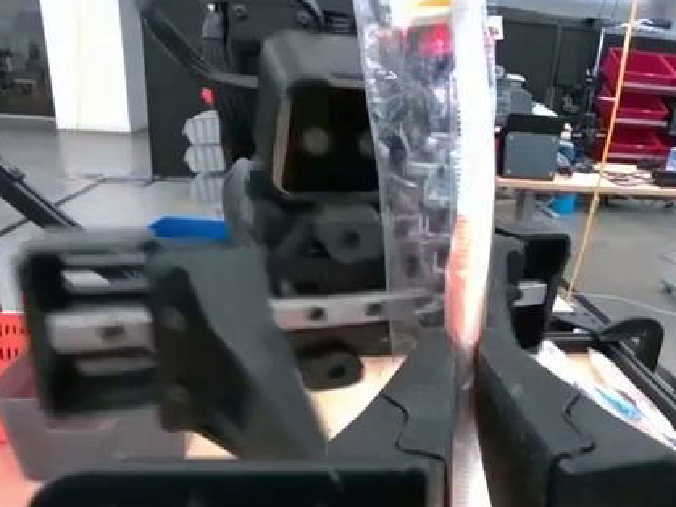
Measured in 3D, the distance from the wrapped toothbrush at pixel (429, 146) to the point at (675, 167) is 107.8 in.
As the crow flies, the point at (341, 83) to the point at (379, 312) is 3.0 in.
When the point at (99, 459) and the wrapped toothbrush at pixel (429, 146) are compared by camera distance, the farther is the point at (99, 459).
